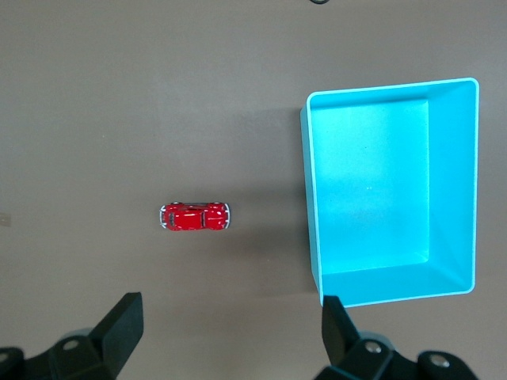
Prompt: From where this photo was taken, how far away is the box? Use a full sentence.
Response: The box lies at roughly 50.4 cm from the camera.

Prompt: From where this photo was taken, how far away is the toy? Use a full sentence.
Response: The toy lies at roughly 49.4 cm from the camera.

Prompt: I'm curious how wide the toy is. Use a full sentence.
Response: Edge to edge, the toy spans 4.4 cm.

